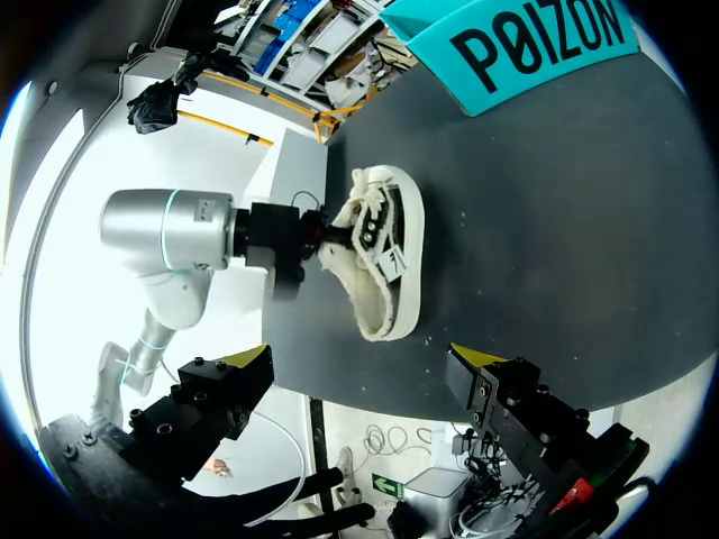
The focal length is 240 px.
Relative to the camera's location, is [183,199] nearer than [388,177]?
Yes

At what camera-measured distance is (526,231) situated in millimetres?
207

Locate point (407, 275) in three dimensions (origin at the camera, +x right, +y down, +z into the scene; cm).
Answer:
(5.3, 1.0, 27.0)

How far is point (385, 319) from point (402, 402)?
0.410 ft

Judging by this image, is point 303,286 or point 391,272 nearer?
point 391,272

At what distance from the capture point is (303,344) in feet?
1.661

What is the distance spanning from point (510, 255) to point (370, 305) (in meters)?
0.188

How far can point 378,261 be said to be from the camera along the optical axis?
28.5 cm

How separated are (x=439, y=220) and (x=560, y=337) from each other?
0.209 m

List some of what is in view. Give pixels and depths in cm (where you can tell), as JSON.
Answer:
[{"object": "shoebox", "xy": [538, 45]}, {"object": "shoe", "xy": [388, 253], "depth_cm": 28.1}]

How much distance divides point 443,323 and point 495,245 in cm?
11.1

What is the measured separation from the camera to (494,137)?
246 millimetres

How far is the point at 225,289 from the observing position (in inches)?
54.85

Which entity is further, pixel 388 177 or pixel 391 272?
pixel 388 177

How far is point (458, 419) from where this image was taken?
0.217 metres

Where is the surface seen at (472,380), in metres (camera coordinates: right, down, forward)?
(0.043, 0.044, 0.077)

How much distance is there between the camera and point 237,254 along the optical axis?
25.5cm

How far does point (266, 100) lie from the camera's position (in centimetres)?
176.0
